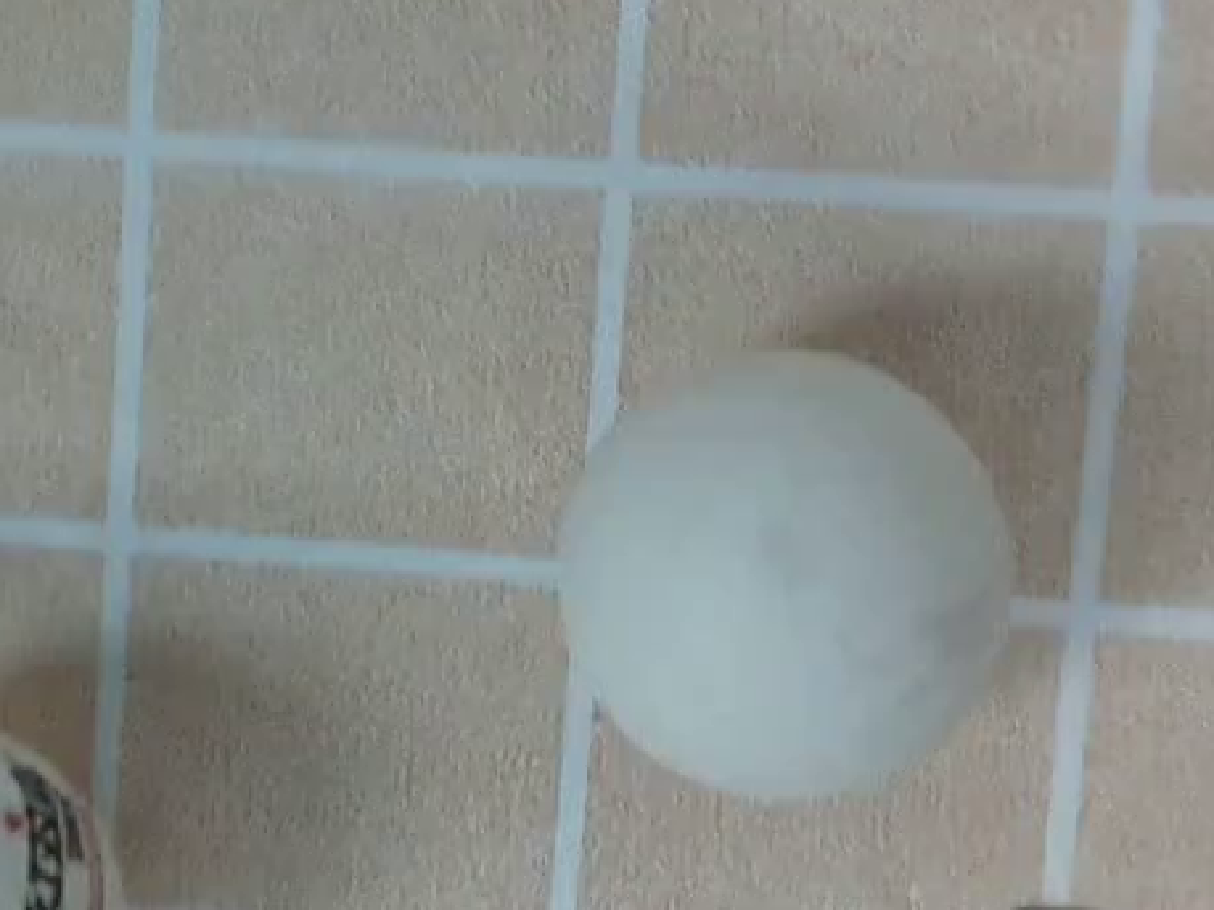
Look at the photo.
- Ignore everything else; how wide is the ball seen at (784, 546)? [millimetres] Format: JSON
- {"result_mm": 38}
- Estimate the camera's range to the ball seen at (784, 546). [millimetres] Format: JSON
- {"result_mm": 198}
